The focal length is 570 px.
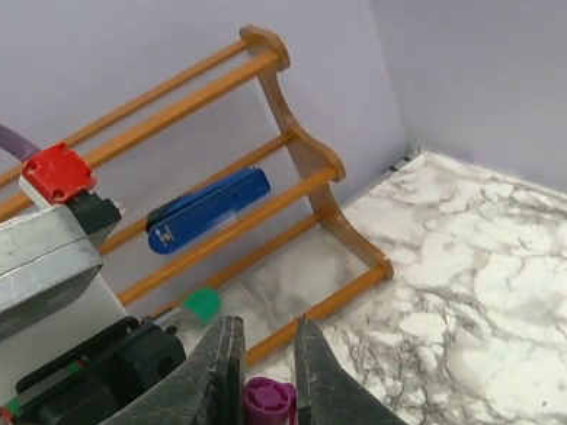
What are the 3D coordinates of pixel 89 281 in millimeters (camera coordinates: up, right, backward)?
(-22, -63, -184)

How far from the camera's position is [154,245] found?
0.646m

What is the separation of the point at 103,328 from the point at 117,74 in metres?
0.557

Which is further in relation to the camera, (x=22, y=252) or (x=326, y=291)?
(x=326, y=291)

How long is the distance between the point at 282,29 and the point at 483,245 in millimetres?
391

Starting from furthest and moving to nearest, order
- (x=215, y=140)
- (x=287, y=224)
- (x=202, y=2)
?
(x=287, y=224) > (x=215, y=140) > (x=202, y=2)

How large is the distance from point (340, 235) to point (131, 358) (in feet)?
1.990

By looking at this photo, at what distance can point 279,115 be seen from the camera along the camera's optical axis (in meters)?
0.734

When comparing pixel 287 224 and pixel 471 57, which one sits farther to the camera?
pixel 287 224

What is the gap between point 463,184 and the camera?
0.815m

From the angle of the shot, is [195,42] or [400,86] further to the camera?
[400,86]

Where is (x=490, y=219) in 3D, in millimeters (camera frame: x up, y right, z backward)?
(-9, 269, -735)

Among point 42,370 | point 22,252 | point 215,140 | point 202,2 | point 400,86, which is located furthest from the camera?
point 400,86

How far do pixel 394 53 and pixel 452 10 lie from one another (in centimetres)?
15.1

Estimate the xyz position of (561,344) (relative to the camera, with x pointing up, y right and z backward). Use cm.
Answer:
(-13.1, 27.8, -55.2)

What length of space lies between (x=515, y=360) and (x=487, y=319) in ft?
0.203

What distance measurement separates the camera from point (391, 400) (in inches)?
22.49

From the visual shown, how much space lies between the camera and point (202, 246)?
0.636 m

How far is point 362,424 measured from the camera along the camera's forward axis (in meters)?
0.078

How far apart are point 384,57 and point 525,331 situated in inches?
19.07

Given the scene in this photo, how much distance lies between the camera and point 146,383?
0.193 metres

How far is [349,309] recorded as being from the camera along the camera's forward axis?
697 millimetres

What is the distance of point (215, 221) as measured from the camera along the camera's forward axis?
0.664 metres
